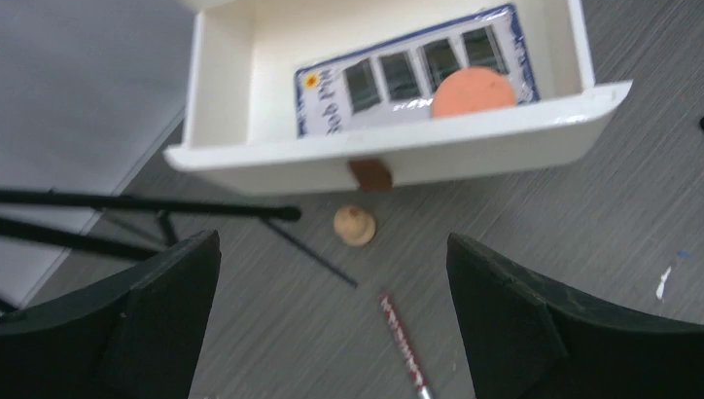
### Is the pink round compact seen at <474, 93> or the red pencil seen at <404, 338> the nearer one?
Going with the pink round compact.

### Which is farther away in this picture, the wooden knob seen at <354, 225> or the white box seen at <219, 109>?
The wooden knob is deeper.

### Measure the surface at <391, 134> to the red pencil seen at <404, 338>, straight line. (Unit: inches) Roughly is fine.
~10 inches

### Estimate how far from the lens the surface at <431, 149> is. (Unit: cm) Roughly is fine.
Somewhere near 23 centimeters.

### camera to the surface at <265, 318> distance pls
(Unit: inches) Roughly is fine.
Roughly 18 inches.

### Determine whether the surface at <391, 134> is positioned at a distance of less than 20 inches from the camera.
yes

